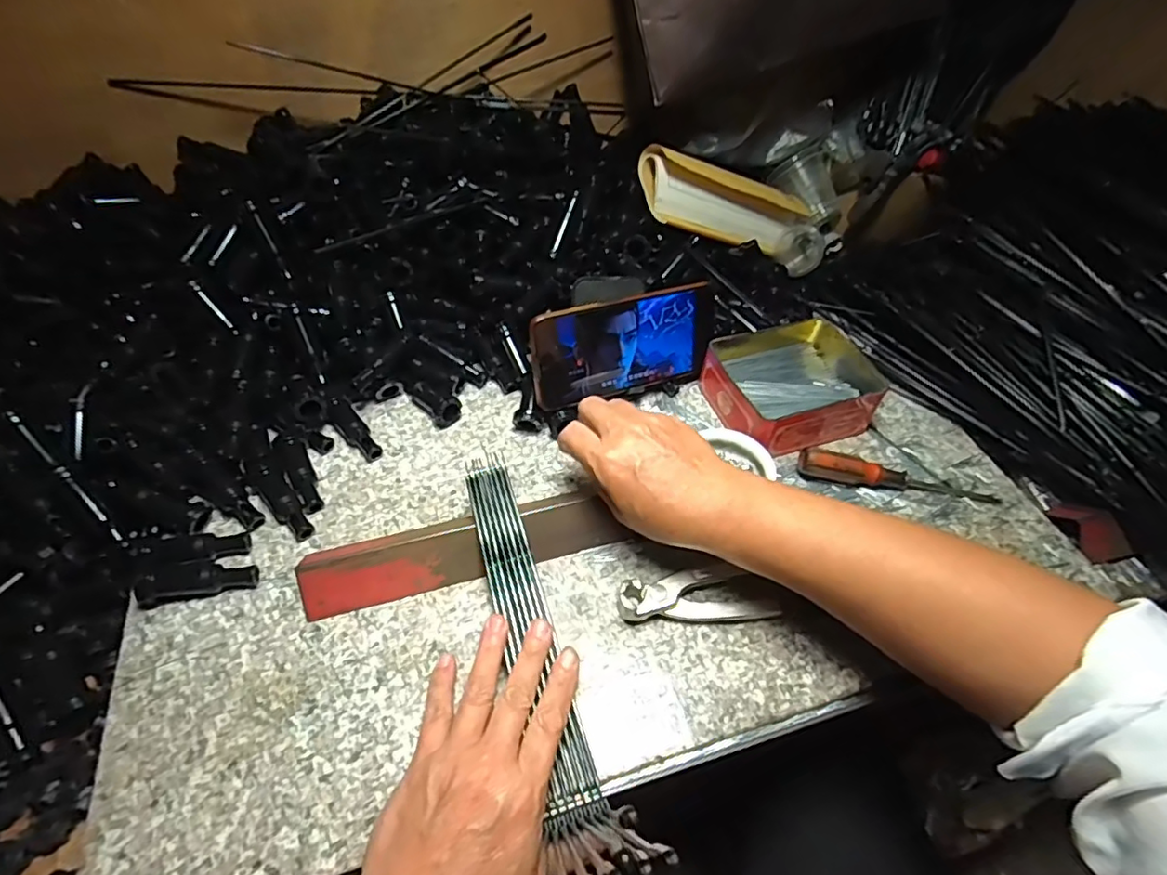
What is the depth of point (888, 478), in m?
0.44
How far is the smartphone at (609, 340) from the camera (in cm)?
47.8
